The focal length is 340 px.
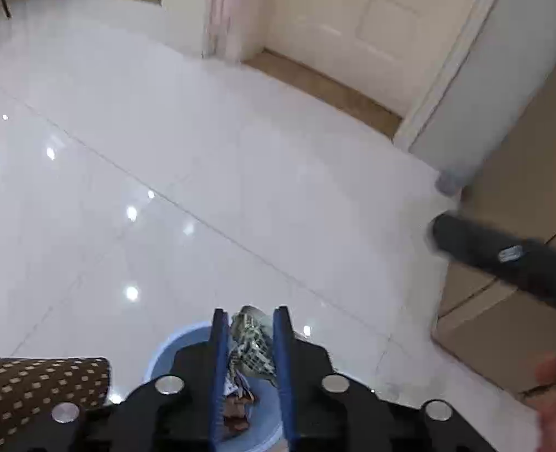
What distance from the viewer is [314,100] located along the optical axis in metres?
1.45

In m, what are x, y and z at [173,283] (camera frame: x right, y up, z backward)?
(-0.270, -0.149, -0.841)

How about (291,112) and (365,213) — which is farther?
(291,112)

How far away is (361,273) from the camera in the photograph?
0.99 meters

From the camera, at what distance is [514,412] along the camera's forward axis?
2.718 ft

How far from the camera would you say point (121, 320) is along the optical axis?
75.3 centimetres

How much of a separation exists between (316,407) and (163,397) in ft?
0.12

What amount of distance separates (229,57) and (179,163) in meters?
0.74

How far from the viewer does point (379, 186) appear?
1.22 m

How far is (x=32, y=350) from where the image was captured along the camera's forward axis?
2.099ft

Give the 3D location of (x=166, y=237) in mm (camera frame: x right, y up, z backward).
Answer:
(-309, -31, -910)

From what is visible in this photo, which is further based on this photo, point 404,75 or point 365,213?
point 404,75

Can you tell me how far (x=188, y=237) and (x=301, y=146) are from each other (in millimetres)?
570

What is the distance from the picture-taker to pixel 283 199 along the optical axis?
107.8 centimetres

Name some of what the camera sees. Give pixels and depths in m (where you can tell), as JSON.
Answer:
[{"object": "crumpled wrapper", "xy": [253, 343], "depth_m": 0.120}, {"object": "blue bin", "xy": [245, 445]}]

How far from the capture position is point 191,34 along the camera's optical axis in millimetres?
1390

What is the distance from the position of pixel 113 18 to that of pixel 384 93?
1.64 meters

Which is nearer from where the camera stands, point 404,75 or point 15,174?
point 15,174
